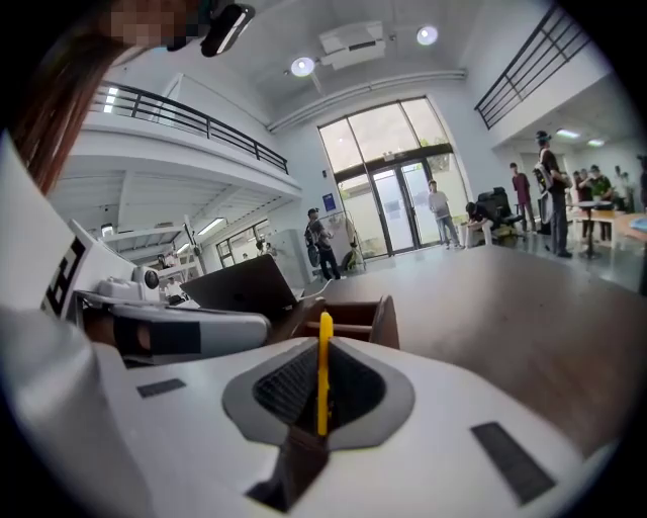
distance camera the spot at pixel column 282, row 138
About 3871 mm.
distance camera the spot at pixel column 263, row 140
About 3381 mm.
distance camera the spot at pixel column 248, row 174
About 2362 mm.
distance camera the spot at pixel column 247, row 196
About 3369 mm.
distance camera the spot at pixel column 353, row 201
About 4036 mm.
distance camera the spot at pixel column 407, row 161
About 3400 mm.
